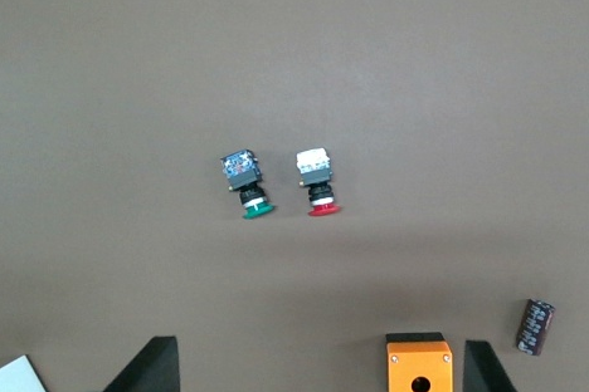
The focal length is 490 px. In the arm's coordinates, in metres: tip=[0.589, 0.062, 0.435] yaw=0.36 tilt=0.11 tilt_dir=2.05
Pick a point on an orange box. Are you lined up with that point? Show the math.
Orange box: pixel (420, 356)
Going straight down, the gripper lands at: (351, 220)
Error right in the image: about 0.077 m
Error up in the image: about -0.150 m
Image right, in the arm's axes = (cos(yaw), sin(yaw)) = (cos(0.36), sin(0.36)) = (0.936, 0.352)
Image up, in the arm's axes = (-sin(yaw), cos(yaw)) = (-0.352, 0.936)
Move = error right * image right + error up * image up = 0.077 * (0.936, 0.352) + (-0.150) * (-0.352, 0.936) = (0.125, -0.113) m
Goal = tip + move = (0.589, 0.062) + (0.125, -0.113) = (0.714, -0.051) m
Length of the move = sqrt(0.125^2 + (-0.113)^2) = 0.169 m
Lined up (within 0.02 m)? 0.169 >= 0.02, so no
